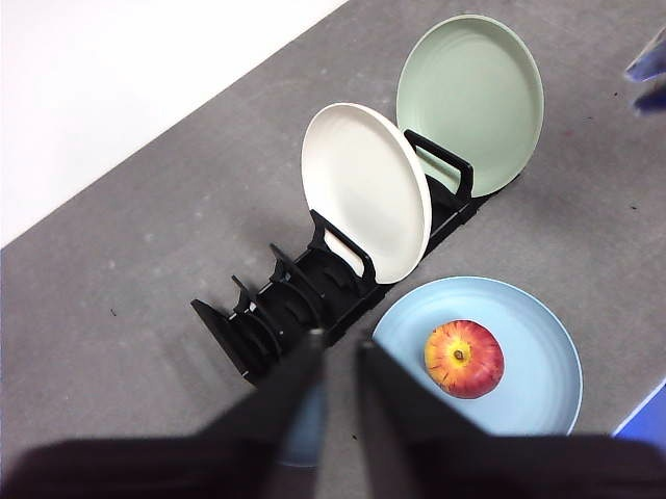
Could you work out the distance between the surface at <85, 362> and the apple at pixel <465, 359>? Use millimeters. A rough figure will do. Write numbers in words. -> Four hundred seventy-seven millimetres.
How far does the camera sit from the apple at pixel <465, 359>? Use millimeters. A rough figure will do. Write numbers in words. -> Four hundred eighteen millimetres.
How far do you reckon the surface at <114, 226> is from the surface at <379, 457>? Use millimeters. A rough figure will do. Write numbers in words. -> Seven hundred thirty-six millimetres.
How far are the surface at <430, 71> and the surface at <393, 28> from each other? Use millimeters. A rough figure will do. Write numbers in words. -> Three hundred ten millimetres.
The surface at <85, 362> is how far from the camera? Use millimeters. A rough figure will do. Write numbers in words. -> Six hundred seven millimetres.
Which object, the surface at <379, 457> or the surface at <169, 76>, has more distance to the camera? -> The surface at <169, 76>.
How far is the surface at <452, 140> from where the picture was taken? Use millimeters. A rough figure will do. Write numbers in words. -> Five hundred eighty-one millimetres.
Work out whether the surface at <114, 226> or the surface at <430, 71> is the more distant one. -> The surface at <114, 226>.
